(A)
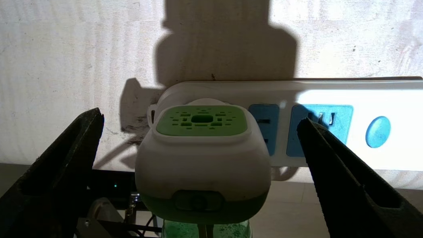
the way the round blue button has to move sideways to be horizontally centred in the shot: left.
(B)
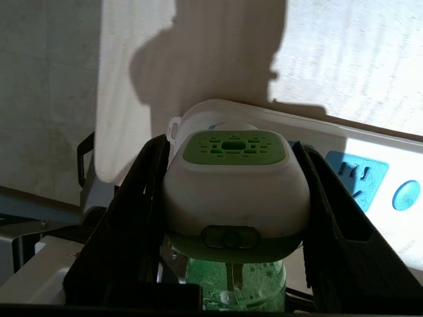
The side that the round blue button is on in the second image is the right.
